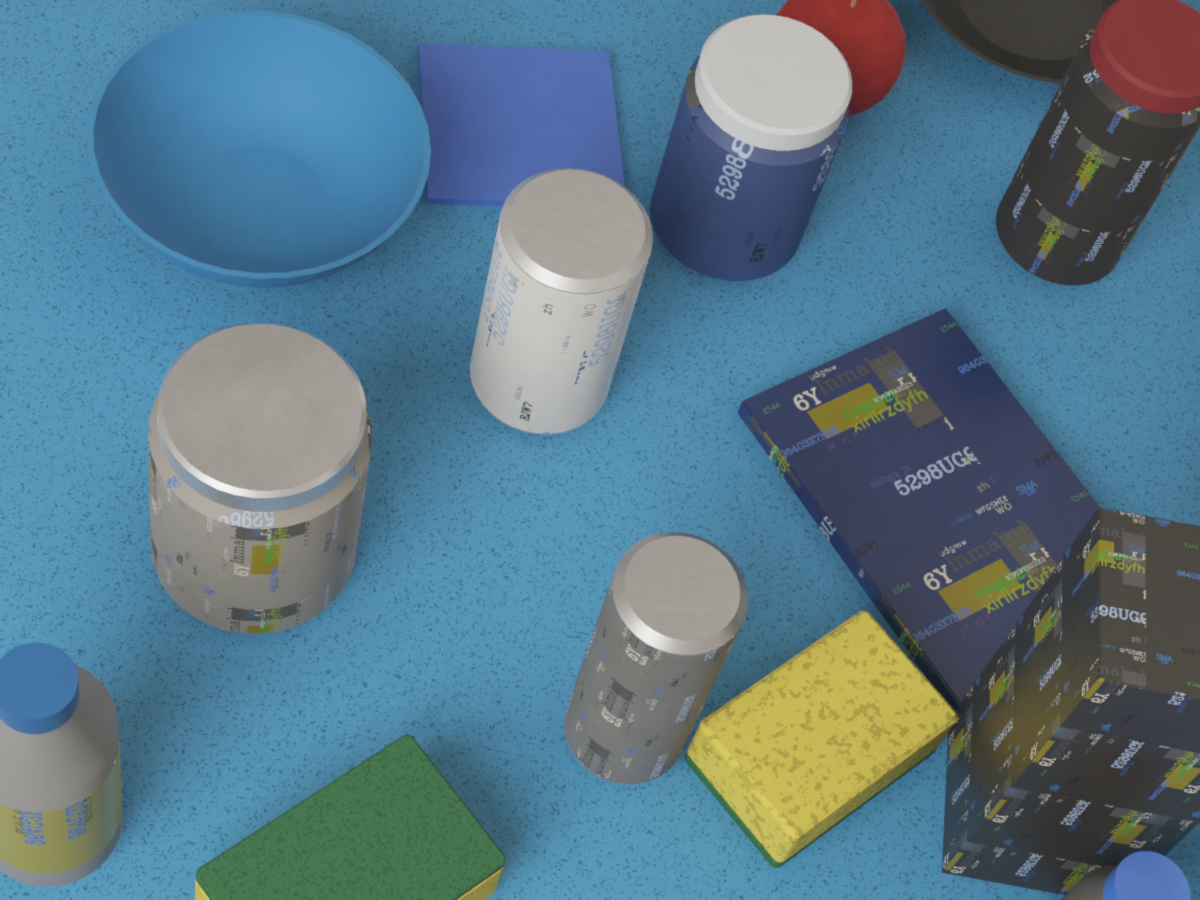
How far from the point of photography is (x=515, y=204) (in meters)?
0.955

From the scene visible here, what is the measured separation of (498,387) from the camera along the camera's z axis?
3.342ft

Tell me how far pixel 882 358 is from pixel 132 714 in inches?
15.49

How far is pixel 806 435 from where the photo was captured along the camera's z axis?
1053mm

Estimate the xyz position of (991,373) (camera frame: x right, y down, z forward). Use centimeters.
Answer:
(19.0, -3.7, 108.9)

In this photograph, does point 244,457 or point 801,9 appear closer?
point 244,457

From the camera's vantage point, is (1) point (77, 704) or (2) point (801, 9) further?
(2) point (801, 9)

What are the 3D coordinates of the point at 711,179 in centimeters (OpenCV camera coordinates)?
(5.2, -12.5, 104.2)

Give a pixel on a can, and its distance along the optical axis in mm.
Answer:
(654, 656), 852 mm

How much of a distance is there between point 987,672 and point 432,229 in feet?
1.143

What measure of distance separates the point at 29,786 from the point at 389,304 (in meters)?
0.334

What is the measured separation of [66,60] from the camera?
1110mm

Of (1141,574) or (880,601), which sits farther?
(880,601)

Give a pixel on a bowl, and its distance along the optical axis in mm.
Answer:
[258,147], 1097 mm

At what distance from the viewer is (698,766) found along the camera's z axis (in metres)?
0.958

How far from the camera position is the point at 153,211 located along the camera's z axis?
3.469ft

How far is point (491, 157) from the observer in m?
1.116

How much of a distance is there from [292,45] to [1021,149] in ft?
1.259

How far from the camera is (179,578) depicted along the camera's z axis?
37.00 inches
